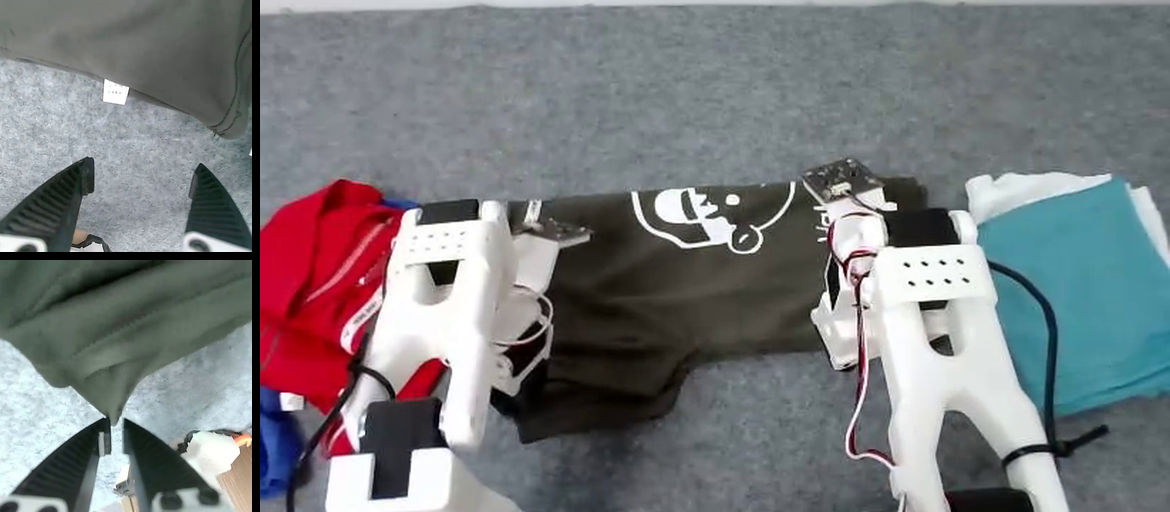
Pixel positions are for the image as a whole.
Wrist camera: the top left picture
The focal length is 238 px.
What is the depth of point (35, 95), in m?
0.168
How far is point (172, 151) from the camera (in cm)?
18.4
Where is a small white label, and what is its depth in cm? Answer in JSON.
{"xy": [115, 91], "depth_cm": 15.2}
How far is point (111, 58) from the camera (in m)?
0.148
